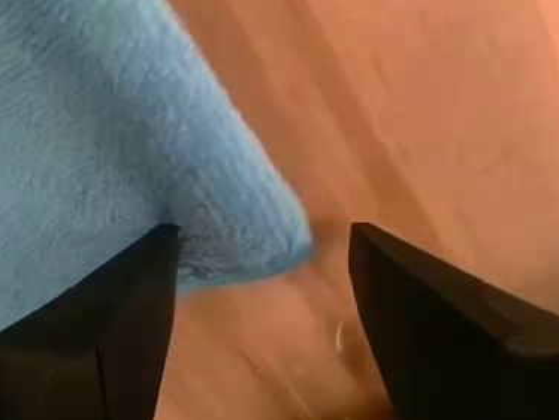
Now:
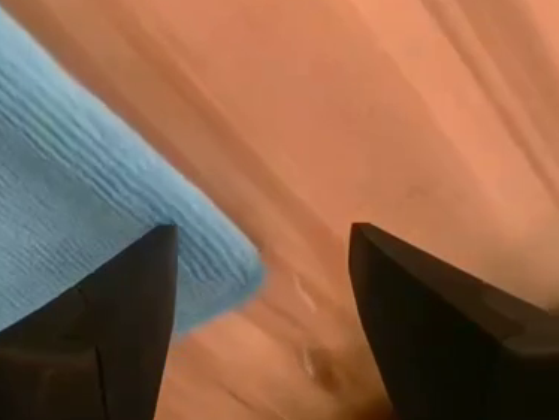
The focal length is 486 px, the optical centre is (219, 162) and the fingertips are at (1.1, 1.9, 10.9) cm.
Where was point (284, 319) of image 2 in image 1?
[330, 288]
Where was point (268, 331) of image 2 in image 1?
[309, 298]
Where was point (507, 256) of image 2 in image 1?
out of view
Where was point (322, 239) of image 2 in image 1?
[396, 199]
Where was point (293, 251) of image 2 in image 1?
[362, 208]
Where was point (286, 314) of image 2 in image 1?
[332, 283]
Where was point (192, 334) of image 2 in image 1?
[225, 293]
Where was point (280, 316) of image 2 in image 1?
[326, 284]
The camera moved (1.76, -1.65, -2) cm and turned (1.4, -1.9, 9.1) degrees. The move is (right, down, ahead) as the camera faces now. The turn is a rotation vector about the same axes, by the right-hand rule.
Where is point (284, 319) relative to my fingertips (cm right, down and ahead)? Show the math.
Match in image 1: (330, 288)
Lens distortion: small
Corrected for the turn = (330, 288) rotated by (-1.4, 1.9, -9.1) degrees = (368, 281)
Parallax in x = 368 - 284 = 84 px
Pixels from centre = 368 - 219 = 149 px
Depth = (focal length * move right - pixels from centre * move ahead) / parallax = (486 * 1.76 - 149 * (-2)) / 84 = (855.36 - (-298)) / 84 = 1153.36 / 84 = 13.7 cm
Right of the camera = (x - centre x) * depth / focal length = (284 - 219) * 13.7 / 486 = 1.8 cm
Down from the camera = (y - centre y) * depth / focal length = (319 - 162) * 13.7 / 486 = 4.4 cm
From the fingertips = (right, down, depth) - fingertips = (1.8, 4.4, 13.7) - (1.1, 1.9, 10.9) = (0.7, 2.5, 2.8) cm
If I closed now, would that point be between the fingertips? no
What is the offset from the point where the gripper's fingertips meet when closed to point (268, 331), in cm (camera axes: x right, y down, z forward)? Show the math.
Match in image 1: (309, 298)
Lens distortion: small
Corrected for the turn = (309, 298) rotated by (-1.4, 1.9, -9.1) degrees = (348, 294)
Parallax in x = 348 - 268 = 80 px
Pixels from centre = 348 - 219 = 129 px
Depth = (focal length * move right - pixels from centre * move ahead) / parallax = (486 * 1.76 - 129 * (-2)) / 80 = (855.36 - (-258)) / 80 = 1113.36 / 80 = 13.9 cm
Right of the camera = (x - centre x) * depth / focal length = (268 - 219) * 13.9 / 486 = 1.4 cm
Down from the camera = (y - centre y) * depth / focal length = (331 - 162) * 13.9 / 486 = 4.8 cm
From the fingertips = (right, down, depth) - fingertips = (1.4, 4.8, 13.9) - (1.1, 1.9, 10.9) = (0.3, 2.9, 3.0) cm
If I closed now, would that point be between the fingertips? no
